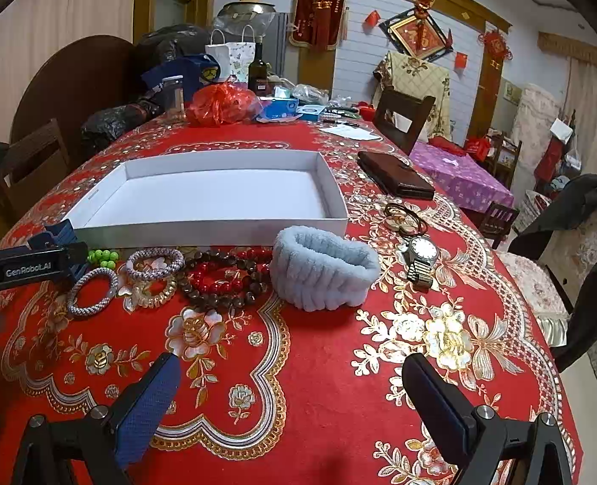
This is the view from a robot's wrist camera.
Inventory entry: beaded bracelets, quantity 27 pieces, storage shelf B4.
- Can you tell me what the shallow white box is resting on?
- The white box is resting on a table covered with a red floral tablecloth.
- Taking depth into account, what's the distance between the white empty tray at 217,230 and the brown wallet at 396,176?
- roughly 299 mm
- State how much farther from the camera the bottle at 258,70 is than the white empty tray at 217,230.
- roughly 642 mm
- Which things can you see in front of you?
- I can see a shallow white box, several beaded bracelets, a fluffy light-blue band, a watch, a brown wallet, a red plastic bag, a dark bottle and some chairs.
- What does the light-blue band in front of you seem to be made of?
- It seems to be made of soft, fluffy fabric.
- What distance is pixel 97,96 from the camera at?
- roughly 865 mm
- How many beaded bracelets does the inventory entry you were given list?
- 27 pieces
